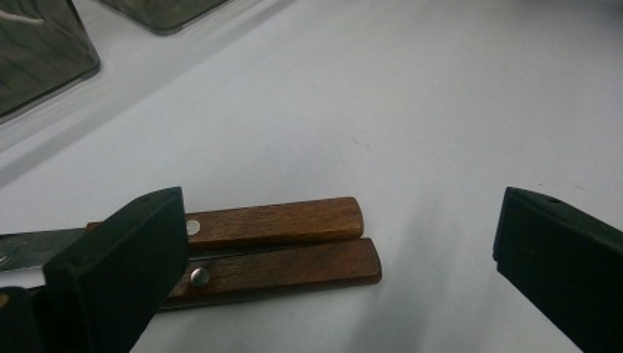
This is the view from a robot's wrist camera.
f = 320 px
**What's the camera depth reading for the spot at (447,18), in inches?**
9.1

**quick check: the spot at (174,159) or the spot at (153,333) closer to cam?**
spot at (153,333)

**Depth comparison between the spot at (344,53) and the spot at (232,256): which is farther?**
spot at (344,53)

